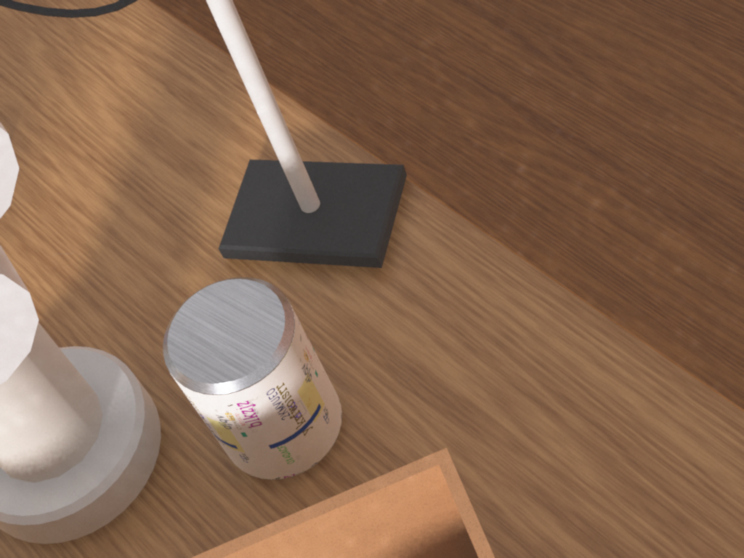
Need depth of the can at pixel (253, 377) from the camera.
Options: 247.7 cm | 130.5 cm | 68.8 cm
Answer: 68.8 cm
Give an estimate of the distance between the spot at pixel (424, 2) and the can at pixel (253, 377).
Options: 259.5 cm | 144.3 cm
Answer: 144.3 cm
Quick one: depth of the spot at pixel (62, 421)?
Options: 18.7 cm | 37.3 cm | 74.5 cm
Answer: 74.5 cm
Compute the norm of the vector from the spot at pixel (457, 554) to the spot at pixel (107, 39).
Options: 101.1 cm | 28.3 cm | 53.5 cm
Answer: 53.5 cm
